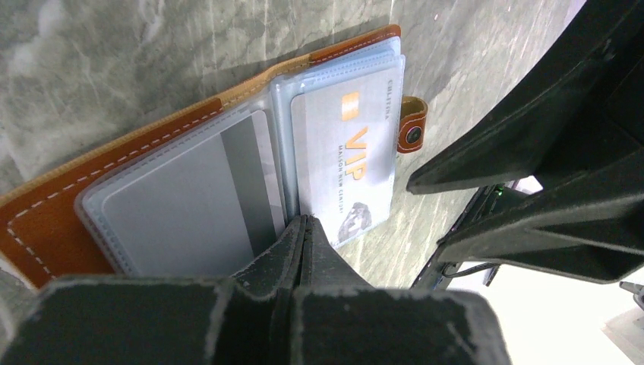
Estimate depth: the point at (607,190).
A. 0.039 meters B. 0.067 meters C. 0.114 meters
C. 0.114 meters
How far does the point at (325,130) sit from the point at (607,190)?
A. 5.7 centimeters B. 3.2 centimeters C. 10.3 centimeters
C. 10.3 centimeters
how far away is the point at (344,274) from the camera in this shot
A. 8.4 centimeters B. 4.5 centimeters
A. 8.4 centimeters
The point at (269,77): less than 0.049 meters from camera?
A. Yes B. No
B. No
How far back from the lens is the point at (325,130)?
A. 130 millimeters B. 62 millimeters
A. 130 millimeters
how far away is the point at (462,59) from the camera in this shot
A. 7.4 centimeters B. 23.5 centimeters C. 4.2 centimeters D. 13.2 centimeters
B. 23.5 centimeters
